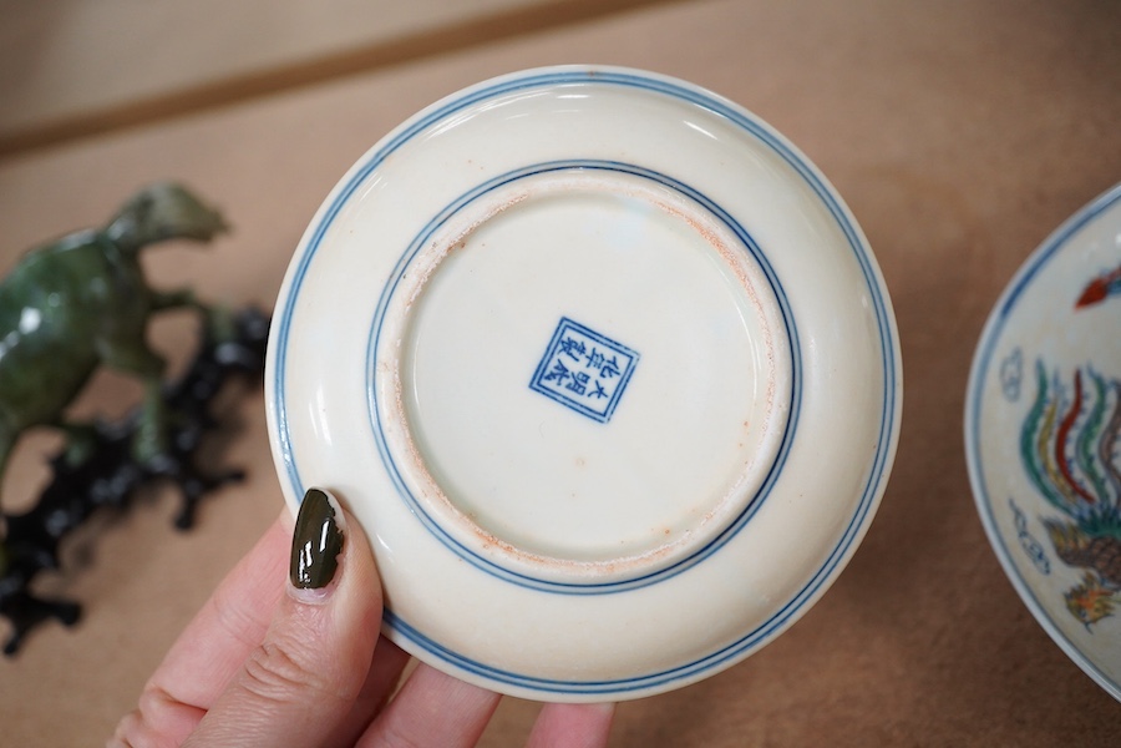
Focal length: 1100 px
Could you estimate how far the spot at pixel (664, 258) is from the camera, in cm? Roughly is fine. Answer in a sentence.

The spot at pixel (664, 258) lies at roughly 23 cm from the camera.

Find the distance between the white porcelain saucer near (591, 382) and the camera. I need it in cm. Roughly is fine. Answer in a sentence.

In this image, the depth of the white porcelain saucer near (591, 382) is roughly 23 cm.

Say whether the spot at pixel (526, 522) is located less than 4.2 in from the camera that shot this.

No.

